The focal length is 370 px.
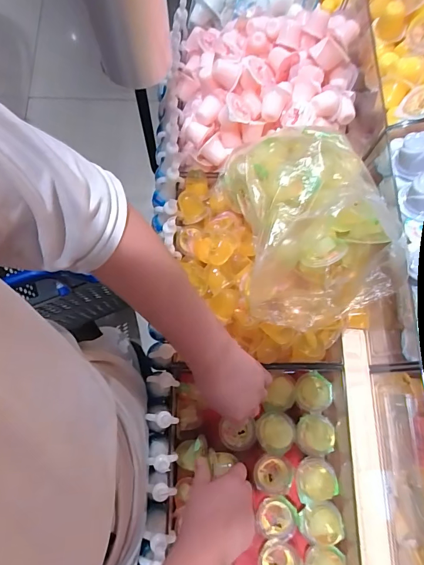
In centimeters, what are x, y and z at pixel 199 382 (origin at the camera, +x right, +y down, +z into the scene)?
(-1.5, 12.2, 45.3)

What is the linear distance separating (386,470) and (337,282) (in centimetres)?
26.2

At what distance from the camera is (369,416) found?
0.532m

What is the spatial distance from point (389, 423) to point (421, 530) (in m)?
0.117

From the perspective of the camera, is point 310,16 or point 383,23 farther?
point 310,16

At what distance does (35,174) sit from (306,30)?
1.733 feet

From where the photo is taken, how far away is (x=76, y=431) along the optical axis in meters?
0.290

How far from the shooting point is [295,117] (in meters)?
0.572

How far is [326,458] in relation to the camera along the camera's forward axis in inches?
22.26

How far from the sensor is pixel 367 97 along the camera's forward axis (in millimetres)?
562

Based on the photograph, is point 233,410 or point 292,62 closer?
point 233,410

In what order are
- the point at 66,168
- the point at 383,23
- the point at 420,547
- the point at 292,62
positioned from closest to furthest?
the point at 66,168
the point at 420,547
the point at 383,23
the point at 292,62

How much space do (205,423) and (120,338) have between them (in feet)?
0.615

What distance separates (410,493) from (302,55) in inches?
24.84

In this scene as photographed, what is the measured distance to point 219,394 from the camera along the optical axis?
1.477 ft

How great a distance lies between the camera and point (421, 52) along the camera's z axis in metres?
0.491

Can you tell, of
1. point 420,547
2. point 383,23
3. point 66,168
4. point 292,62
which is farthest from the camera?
point 292,62

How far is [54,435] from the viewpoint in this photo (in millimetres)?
268

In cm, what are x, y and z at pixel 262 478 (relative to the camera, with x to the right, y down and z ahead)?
(7.4, 28.6, 54.3)

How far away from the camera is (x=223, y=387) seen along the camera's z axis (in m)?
0.443

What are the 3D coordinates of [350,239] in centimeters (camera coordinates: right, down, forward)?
(17.4, -5.4, 46.5)

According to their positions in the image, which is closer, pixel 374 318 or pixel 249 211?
pixel 249 211

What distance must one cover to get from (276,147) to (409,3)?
27.3 cm
